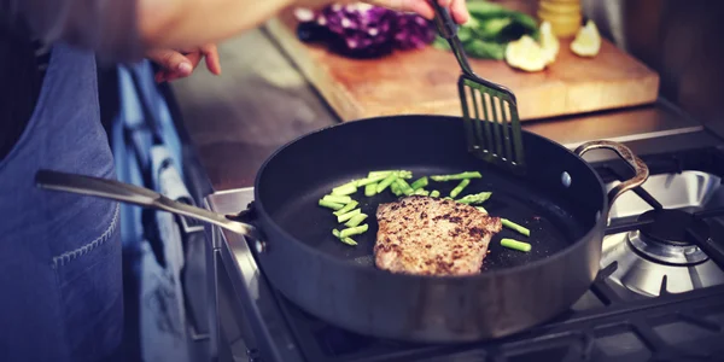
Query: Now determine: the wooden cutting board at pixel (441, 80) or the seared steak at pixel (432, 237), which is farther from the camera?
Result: The wooden cutting board.
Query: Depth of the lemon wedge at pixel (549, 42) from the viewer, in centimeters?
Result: 142.6 centimeters.
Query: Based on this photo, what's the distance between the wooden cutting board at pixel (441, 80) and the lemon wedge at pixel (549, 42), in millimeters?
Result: 137 millimeters.
